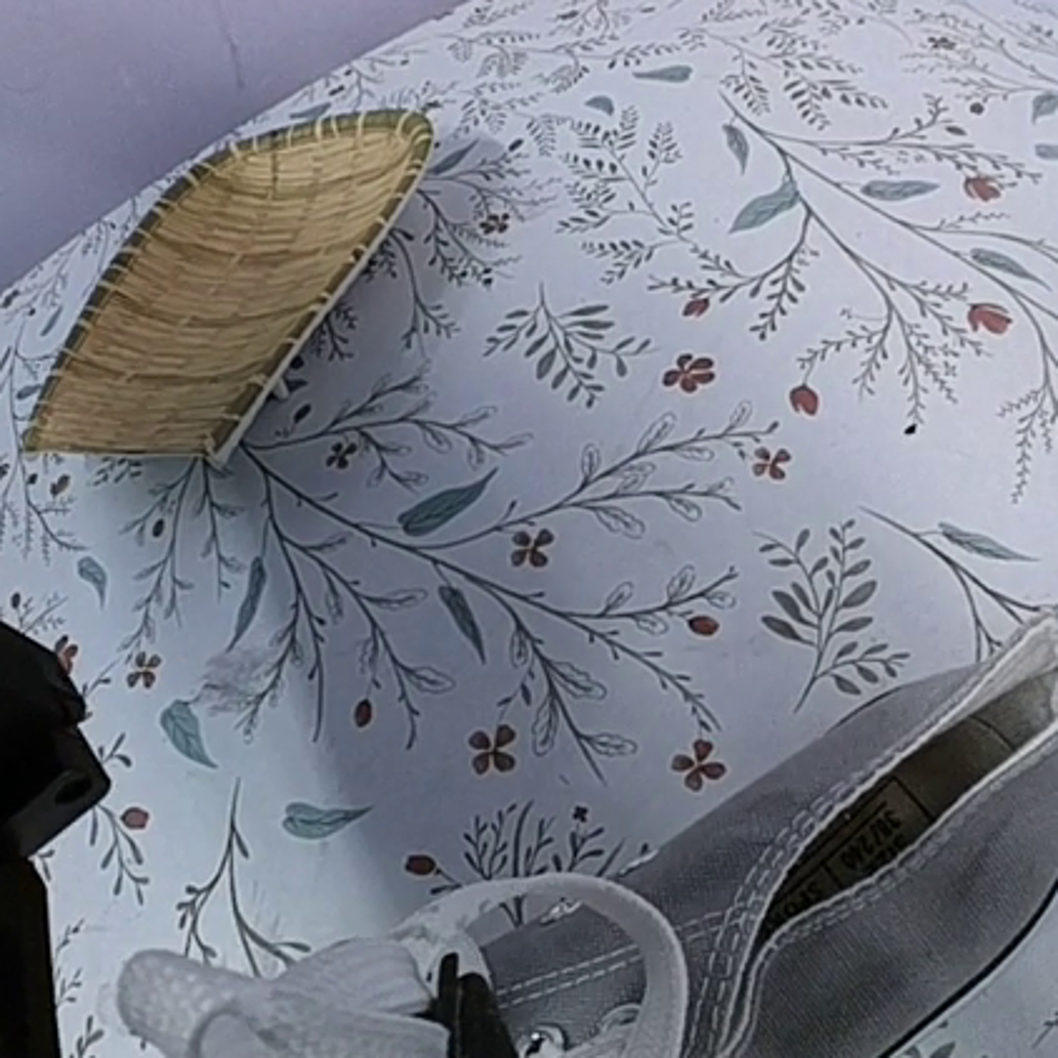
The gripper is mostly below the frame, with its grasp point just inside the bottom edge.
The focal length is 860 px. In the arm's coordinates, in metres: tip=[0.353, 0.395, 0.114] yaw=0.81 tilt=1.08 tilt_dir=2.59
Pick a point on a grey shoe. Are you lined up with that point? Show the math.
Grey shoe: pixel (846, 901)
Spot straight below the gripper: (433, 1007)
Offset right in the picture ~ 0.054 m
Offset up in the picture ~ 0.013 m
Picture right, in the arm's axes = (cos(yaw), sin(yaw)) = (cos(0.81), sin(0.81)) = (0.689, 0.724)
Picture up, in the arm's axes = (-sin(yaw), cos(yaw)) = (-0.724, 0.689)
Move = offset right * picture right + offset up * picture up = 0.054 * (0.689, 0.724) + 0.013 * (-0.724, 0.689) = (0.028, 0.048) m
Goal = tip + move = (0.353, 0.395) + (0.028, 0.048) = (0.381, 0.443) m
Distance to move = sqrt(0.028**2 + 0.048**2) = 0.056 m
Lined up (within 0.02 m)? 0.056 >= 0.02, so no
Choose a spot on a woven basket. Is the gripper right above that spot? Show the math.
Woven basket: pixel (244, 256)
Spot straight below the gripper: (433, 1007)
Offset right in the picture ~ -0.125 m
Offset up in the picture ~ 0.340 m
Picture right, in the arm's axes = (cos(yaw), sin(yaw)) = (cos(0.81), sin(0.81)) = (0.689, 0.724)
Picture up, in the arm's axes = (-sin(yaw), cos(yaw)) = (-0.724, 0.689)
Move = offset right * picture right + offset up * picture up = -0.125 * (0.689, 0.724) + 0.340 * (-0.724, 0.689) = (-0.332, 0.144) m
Goal = tip + move = (0.353, 0.395) + (-0.332, 0.144) = (0.021, 0.539) m
Distance to move = sqrt((-0.332)**2 + 0.144**2) = 0.362 m
Lined up (within 0.02 m)? 0.362 >= 0.02, so no
